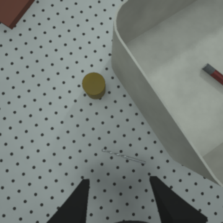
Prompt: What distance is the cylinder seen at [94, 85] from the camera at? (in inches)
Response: About 7.0 in.

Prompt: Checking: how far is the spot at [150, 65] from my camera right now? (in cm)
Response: About 21.2 cm.

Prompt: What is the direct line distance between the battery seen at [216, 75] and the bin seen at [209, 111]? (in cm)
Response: About 5.4 cm.

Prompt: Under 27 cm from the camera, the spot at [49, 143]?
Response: Yep.

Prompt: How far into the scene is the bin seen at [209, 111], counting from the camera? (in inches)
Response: About 8.2 in.

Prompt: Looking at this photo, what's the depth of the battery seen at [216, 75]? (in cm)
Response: About 20.5 cm.

